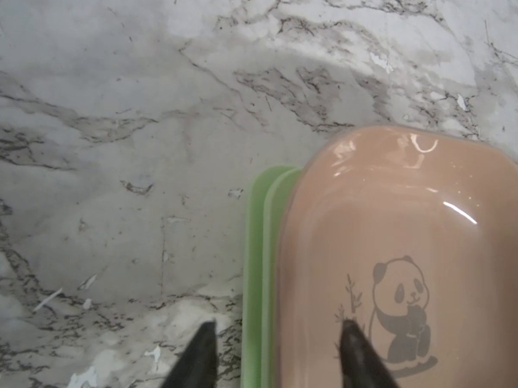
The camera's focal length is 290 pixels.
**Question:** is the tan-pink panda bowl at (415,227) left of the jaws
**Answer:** no

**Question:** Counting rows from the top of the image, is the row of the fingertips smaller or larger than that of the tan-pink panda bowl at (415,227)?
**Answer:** larger

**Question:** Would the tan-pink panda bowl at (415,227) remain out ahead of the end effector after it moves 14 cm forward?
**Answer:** no

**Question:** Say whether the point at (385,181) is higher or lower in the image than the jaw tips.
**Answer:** higher

